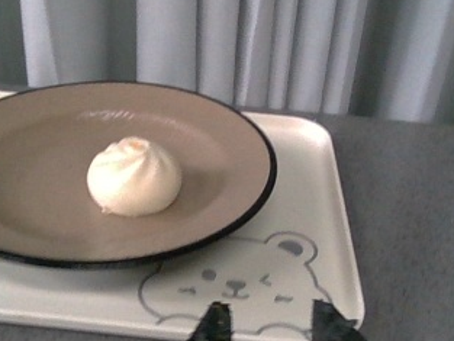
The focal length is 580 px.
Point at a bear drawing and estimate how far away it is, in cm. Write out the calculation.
Position in the image: (267, 282)
Endpoints: (147, 276), (320, 286)
Apparent span = √((320 − 147)² + (286 − 276)²) = 173 px
Physical span ≈ 10.5 cm
Distance from the camera = focal length × physical span / apparent span = 580 × 10.5 / 173 = 35.2 cm
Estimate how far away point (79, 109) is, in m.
0.464
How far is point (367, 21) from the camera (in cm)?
53.8
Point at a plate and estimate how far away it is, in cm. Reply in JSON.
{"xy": [0, 177], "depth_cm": 39.0}
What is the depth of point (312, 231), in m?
0.402
